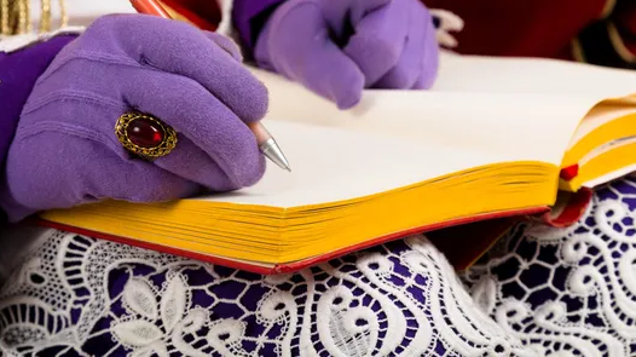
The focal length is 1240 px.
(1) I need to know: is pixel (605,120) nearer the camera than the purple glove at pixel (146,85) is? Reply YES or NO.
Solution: NO
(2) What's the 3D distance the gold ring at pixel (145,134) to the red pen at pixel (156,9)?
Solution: Going straight from the gold ring at pixel (145,134) to the red pen at pixel (156,9) covers 8.4 cm.
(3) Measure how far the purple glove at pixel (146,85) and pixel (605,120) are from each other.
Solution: The purple glove at pixel (146,85) and pixel (605,120) are 25.8 cm apart.
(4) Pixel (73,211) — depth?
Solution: The photo places pixel (73,211) at a depth of 58.7 cm.
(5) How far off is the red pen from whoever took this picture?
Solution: The range from the camera to the red pen is 58.8 cm.
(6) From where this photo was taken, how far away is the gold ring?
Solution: The distance between the lens and the gold ring is 52.8 cm.
